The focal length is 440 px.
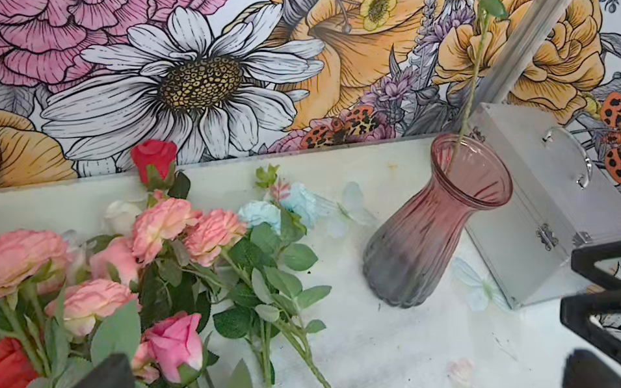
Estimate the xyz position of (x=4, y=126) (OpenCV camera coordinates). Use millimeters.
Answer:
(-329, -73, 508)

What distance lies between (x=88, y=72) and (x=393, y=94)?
1.520 feet

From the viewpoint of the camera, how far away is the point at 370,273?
1.938 feet

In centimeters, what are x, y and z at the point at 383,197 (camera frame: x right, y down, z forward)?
(12.3, 0.2, 72.2)

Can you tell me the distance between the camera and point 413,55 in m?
0.690

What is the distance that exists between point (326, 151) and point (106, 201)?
0.346 meters

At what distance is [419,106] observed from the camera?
31.82 inches

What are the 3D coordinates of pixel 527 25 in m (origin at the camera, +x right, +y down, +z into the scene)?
(0.400, -0.291, 0.735)

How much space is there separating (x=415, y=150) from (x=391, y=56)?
0.216 m

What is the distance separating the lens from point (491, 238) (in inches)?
26.56

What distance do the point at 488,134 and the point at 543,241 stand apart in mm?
175

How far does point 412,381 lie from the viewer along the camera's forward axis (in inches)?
21.30

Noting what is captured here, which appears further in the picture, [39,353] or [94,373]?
[39,353]

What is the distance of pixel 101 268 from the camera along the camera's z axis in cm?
47.9

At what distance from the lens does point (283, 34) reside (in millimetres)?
553

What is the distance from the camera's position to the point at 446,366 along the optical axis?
0.563 m

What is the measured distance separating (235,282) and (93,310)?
0.144m

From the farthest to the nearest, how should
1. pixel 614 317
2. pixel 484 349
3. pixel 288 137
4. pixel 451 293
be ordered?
pixel 288 137
pixel 451 293
pixel 484 349
pixel 614 317

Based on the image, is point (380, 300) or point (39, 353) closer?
point (39, 353)

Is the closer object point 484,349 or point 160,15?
point 160,15

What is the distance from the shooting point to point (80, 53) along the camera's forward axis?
1.556ft

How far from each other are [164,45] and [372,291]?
38.7 cm

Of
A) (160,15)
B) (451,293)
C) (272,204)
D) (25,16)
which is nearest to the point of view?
(25,16)
